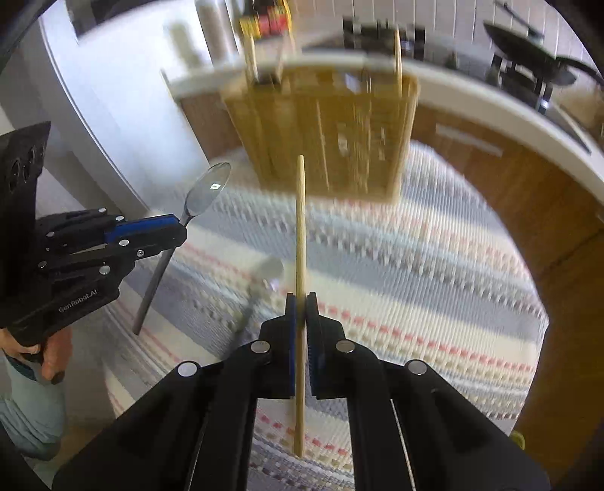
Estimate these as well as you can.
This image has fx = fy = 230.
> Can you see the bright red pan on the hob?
The pan is black, not red
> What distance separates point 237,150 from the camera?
14.6 inches
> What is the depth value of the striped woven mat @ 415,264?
8.7 inches
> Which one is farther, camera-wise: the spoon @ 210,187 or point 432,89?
Point 432,89
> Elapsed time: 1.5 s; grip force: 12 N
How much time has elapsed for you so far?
1.5 s
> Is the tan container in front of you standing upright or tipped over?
Standing upright
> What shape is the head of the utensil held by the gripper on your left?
Oval
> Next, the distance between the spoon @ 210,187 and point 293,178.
4.3 inches
